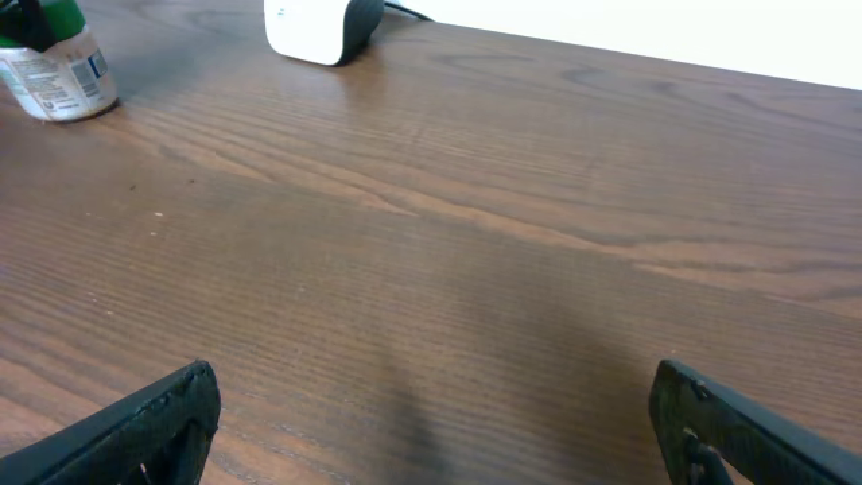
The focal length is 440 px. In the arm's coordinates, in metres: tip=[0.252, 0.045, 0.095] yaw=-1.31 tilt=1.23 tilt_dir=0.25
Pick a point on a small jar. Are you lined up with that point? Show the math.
Small jar: pixel (53, 68)
Spot straight below the gripper: below the image
Error right in the image ≈ -0.275 m
Error up in the image ≈ 0.271 m
Image right, in the arm's axes = (cos(yaw), sin(yaw)) = (cos(-1.31), sin(-1.31)) = (0.258, -0.966)
Image up, in the arm's axes = (-sin(yaw), cos(yaw)) = (0.966, 0.258)
Move = error right × image right + error up × image up = -0.275 × (0.258, -0.966) + 0.271 × (0.966, 0.258) = (0.191, 0.336) m
Target = tip + move = (0.252, 0.045) + (0.191, 0.336) = (0.443, 0.381) m
Distance to move = √(0.191² + 0.336²) = 0.386 m
Lined up (within 0.02 m)? 0.386 ≥ 0.02, so no
